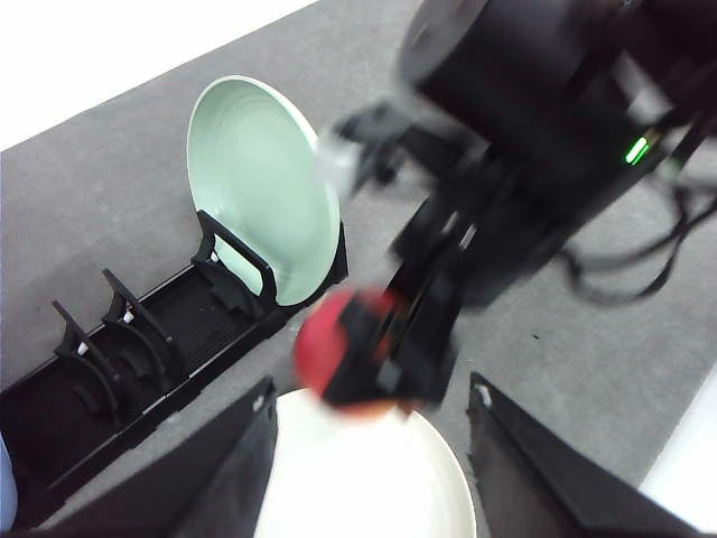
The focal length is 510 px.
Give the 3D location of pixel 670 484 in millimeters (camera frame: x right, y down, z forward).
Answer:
(226, 165, 389)

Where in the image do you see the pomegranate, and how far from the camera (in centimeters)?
[326,342], 27.2 centimeters

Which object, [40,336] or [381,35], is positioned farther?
[381,35]

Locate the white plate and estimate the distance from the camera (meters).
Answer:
[370, 488], 0.390 meters

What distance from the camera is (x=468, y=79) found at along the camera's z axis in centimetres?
19.7

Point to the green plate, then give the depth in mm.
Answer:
(263,185), 471 mm

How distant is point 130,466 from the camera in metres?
0.408

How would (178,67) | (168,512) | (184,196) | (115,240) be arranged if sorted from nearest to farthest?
(168,512)
(115,240)
(184,196)
(178,67)

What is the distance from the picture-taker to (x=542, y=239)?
245 millimetres

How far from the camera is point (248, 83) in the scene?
40.8 centimetres

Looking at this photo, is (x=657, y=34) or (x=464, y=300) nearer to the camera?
(x=657, y=34)

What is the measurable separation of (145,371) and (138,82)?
1.646ft

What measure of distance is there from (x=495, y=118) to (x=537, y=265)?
82 millimetres

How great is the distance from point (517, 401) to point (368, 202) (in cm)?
27.6

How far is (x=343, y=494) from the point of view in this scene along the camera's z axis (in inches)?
15.28

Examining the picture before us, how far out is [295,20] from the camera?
0.863 m

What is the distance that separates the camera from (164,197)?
60.1cm

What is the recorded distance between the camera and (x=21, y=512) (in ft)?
1.193

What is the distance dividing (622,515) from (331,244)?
1.131 ft

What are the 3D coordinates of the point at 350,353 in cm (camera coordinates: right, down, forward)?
(-1.1, 4.2, 25.2)

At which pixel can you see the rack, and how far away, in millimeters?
(147,349), 447 millimeters
